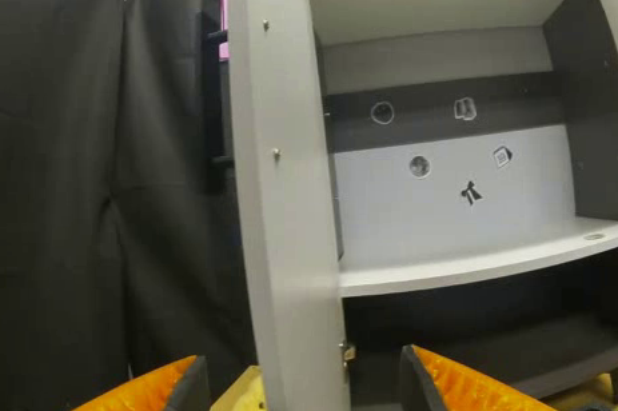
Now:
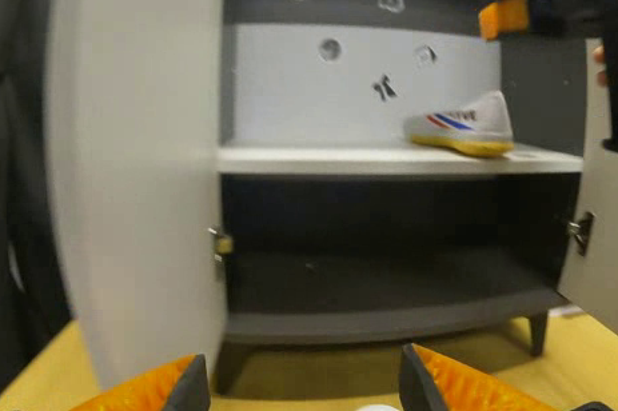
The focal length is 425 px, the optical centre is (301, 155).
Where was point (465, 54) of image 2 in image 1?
[536, 146]
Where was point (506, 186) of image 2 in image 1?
[583, 265]
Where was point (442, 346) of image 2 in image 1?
hidden
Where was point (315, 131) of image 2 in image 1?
[412, 237]
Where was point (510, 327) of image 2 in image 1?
[596, 383]
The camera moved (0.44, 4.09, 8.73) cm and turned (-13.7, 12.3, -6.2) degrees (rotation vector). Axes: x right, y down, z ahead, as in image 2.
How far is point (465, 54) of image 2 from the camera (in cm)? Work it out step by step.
In image 1: (536, 146)
Lens distortion: too large to triangulate
Depth ≈ 67.5 cm
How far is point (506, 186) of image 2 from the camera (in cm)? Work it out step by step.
In image 1: (583, 265)
Lens distortion: too large to triangulate
Depth ≈ 63.3 cm
